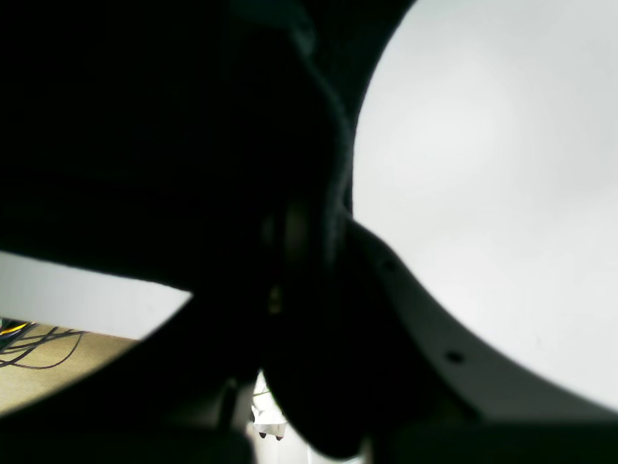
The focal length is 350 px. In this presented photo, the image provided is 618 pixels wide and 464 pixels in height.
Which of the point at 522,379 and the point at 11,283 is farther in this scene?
the point at 11,283

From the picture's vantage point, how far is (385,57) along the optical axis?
0.134 m

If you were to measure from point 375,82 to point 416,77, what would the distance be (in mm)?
16

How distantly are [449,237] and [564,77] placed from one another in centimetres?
7.9

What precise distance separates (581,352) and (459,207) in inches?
4.76

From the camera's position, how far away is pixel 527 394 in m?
0.049

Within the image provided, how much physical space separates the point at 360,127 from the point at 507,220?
0.274 feet

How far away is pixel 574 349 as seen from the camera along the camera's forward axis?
0.193 meters

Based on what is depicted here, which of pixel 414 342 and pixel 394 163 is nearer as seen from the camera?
pixel 414 342

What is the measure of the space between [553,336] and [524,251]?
0.058 m

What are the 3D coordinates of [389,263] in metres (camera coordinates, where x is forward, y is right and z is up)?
(0.084, 0.019, -0.007)

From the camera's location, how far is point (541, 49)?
0.446ft

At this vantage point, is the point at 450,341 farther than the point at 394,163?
No

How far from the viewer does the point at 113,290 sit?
0.165m

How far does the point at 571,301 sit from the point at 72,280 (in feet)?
0.813

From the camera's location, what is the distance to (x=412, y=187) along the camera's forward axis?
0.155 m

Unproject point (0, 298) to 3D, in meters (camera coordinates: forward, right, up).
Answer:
(0.164, -0.143, -0.031)

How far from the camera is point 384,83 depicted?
0.137 meters

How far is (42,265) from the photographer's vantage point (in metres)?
0.158

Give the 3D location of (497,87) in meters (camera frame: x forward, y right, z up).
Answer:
(0.141, 0.076, 0.058)

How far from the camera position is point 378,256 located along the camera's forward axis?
3.36 inches
